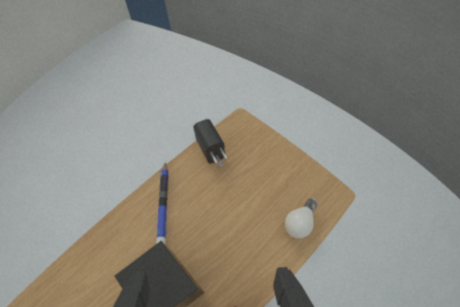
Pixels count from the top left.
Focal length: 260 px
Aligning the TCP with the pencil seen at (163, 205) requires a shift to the left.
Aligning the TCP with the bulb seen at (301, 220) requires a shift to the right.
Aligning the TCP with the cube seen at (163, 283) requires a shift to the left.
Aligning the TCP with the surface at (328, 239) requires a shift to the right.
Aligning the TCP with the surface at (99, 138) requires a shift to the left.
